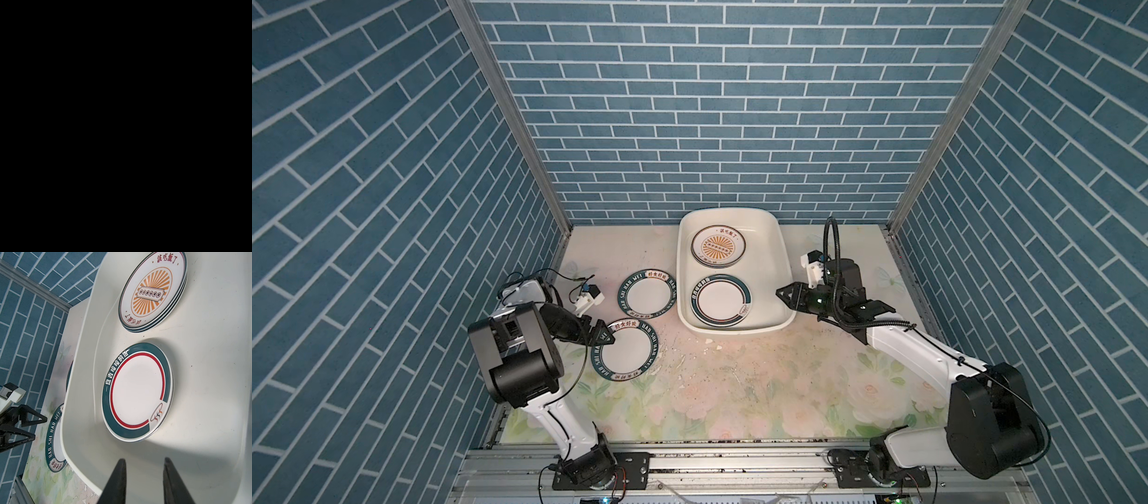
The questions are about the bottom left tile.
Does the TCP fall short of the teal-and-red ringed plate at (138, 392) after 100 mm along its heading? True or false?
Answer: True.
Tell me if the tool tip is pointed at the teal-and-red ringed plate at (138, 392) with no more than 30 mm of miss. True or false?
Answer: False.
